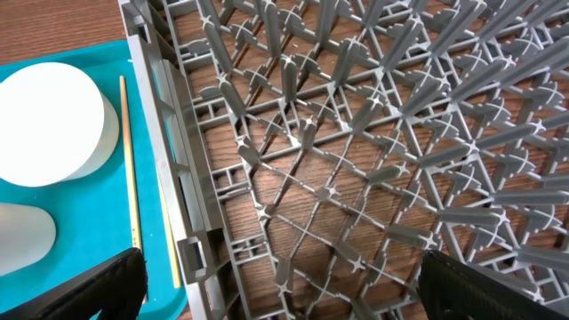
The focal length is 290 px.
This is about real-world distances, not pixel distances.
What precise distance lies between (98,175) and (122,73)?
0.383 ft

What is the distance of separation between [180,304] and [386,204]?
220mm

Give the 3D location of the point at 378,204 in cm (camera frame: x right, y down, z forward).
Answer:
(9.6, 4.5, 28.7)

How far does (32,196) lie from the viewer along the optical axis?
0.998 feet

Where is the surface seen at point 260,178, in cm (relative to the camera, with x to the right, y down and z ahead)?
(-2.2, 2.0, 29.5)

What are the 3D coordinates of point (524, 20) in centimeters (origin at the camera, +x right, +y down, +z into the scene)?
(25.1, -14.4, 29.7)

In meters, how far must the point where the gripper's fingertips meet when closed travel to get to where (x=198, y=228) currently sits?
0.136

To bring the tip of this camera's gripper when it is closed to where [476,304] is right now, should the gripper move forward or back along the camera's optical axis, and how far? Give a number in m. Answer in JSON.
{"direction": "back", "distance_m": 0.026}

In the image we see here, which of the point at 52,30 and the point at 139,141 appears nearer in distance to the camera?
the point at 139,141

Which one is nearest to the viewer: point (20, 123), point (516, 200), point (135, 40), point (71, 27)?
point (135, 40)

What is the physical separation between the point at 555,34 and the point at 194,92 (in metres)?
0.387

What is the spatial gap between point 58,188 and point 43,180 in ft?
0.171

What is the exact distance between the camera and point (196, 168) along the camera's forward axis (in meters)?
0.242

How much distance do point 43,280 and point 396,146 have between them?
375mm

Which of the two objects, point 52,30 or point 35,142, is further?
point 52,30

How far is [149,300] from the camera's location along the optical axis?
0.281 metres

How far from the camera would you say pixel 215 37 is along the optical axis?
240 mm

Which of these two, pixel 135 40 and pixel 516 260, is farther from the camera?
pixel 516 260

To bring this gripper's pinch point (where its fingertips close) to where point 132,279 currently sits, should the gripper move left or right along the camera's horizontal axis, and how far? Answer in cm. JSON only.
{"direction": "left", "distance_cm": 4.5}

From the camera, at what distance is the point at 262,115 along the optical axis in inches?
11.92

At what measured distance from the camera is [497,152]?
28.4 centimetres

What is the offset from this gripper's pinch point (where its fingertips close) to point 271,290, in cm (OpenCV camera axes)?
(-1.0, 9.2, 18.3)

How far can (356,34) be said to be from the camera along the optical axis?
0.316 metres

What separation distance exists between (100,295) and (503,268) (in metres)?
0.329

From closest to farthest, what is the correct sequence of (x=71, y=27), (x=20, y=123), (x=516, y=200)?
1. (x=516, y=200)
2. (x=20, y=123)
3. (x=71, y=27)

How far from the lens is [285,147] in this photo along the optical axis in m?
0.298

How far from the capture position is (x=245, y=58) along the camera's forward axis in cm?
31.6
